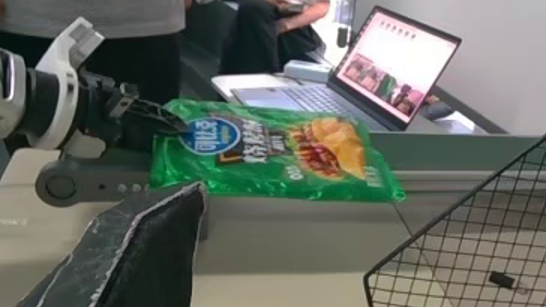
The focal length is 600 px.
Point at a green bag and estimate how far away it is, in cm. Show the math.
Position in the image: (245, 152)
Edges: (155, 142), (385, 164)
Size in the image = √((385 - 155)² + (164 - 142)²) = 231 px
Actual size ≈ 19.9 cm
Depth = focal length × actual size / size in the image = 600 × 19.9 / 231 = 51.7 cm
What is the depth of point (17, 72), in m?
0.411
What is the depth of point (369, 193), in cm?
50.5
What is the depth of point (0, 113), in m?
0.400
